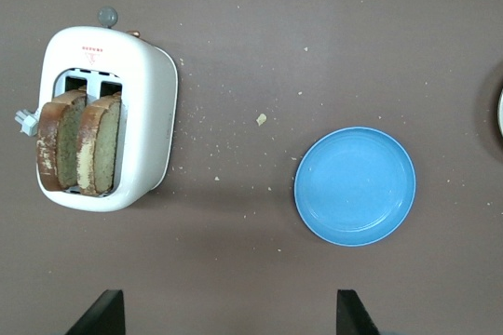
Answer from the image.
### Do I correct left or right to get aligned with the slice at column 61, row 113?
left

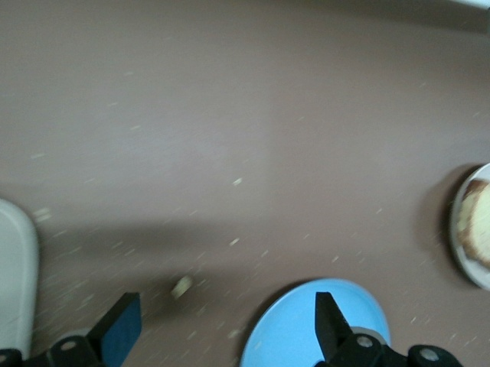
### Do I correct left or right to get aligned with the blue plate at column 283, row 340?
right

